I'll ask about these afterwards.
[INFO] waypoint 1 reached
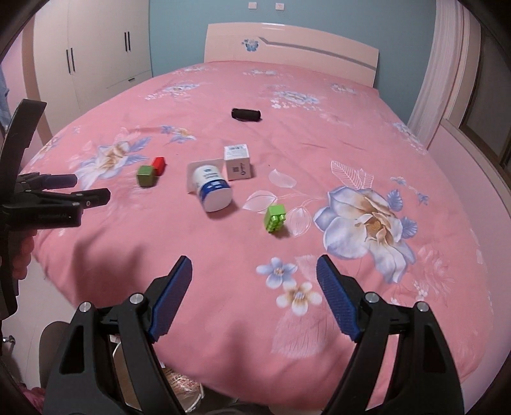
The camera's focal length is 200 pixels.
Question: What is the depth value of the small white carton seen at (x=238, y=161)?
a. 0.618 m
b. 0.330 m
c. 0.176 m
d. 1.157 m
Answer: b

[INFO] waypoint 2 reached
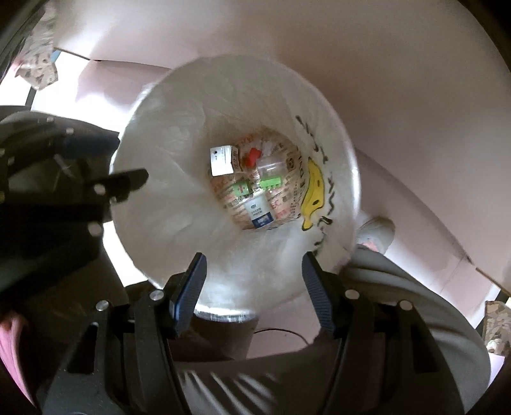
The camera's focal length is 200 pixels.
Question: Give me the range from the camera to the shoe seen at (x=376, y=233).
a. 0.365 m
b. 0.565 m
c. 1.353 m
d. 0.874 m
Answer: a

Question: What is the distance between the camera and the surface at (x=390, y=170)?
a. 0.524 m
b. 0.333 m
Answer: b

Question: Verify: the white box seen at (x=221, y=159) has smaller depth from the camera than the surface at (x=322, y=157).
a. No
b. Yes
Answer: a

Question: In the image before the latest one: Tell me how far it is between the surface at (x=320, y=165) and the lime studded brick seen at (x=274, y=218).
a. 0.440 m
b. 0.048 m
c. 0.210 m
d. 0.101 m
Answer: c

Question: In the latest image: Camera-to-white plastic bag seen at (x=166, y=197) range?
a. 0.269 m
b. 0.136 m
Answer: a

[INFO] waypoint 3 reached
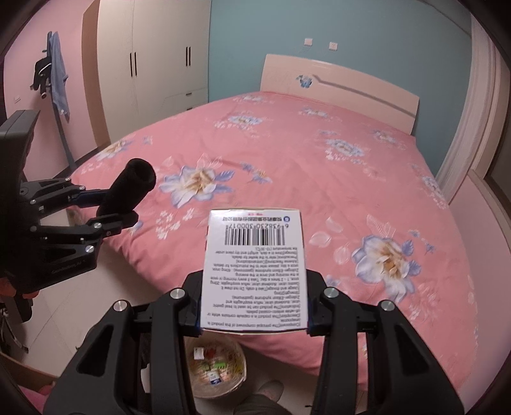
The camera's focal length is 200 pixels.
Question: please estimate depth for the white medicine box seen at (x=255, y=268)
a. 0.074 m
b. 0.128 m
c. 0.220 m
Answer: a

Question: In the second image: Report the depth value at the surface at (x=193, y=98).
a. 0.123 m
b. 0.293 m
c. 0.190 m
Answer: c

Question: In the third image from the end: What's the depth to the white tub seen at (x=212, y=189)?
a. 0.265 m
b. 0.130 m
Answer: a

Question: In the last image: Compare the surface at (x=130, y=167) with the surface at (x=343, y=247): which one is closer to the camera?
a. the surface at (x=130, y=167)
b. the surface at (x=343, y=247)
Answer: a

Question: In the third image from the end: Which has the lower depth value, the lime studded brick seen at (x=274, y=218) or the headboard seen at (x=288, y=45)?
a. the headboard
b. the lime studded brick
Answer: b

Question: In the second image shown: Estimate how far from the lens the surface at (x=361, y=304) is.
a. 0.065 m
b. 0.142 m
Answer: a

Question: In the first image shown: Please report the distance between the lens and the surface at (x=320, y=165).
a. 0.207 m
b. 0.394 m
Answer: b

